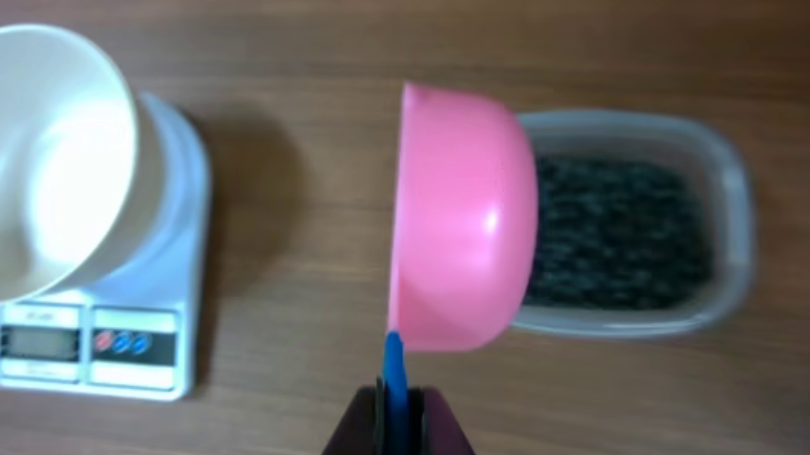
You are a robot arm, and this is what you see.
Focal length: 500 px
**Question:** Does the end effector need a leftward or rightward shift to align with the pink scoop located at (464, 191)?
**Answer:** right

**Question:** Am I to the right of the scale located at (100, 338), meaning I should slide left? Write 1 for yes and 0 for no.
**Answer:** 1

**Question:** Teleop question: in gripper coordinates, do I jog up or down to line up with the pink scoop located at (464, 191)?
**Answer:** up

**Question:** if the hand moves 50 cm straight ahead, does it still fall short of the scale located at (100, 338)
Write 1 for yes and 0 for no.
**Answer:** 0

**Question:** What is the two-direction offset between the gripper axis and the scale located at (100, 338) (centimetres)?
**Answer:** left by 21.2 cm, down by 14.4 cm

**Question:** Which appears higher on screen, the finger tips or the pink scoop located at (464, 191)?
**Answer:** the pink scoop located at (464, 191)

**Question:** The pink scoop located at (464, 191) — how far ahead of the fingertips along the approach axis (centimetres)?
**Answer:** 2.8 cm

